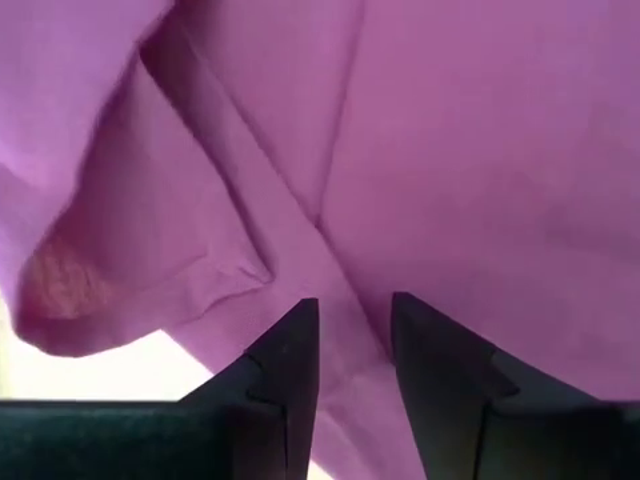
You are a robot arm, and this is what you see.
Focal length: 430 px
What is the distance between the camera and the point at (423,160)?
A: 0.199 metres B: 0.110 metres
B
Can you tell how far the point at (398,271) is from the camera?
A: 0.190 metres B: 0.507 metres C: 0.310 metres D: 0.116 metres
D
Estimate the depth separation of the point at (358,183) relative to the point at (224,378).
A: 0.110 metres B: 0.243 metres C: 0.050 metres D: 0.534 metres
C
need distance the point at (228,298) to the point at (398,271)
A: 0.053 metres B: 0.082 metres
A
